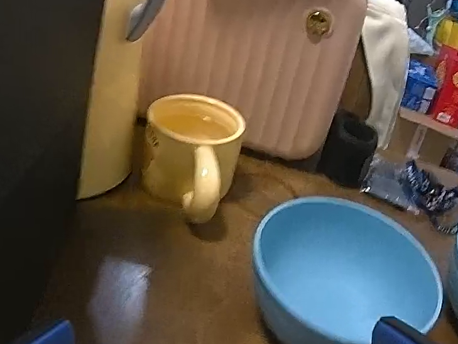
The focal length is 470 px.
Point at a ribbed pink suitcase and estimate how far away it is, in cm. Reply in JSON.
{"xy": [244, 63], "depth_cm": 50.0}
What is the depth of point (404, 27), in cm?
71.1
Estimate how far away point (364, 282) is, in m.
0.400
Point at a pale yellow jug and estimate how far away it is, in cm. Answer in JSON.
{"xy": [112, 100], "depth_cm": 40.2}
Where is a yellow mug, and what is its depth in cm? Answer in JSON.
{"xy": [196, 151], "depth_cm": 42.9}
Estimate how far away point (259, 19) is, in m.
0.469
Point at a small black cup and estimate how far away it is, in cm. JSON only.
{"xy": [348, 158], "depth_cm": 54.1}
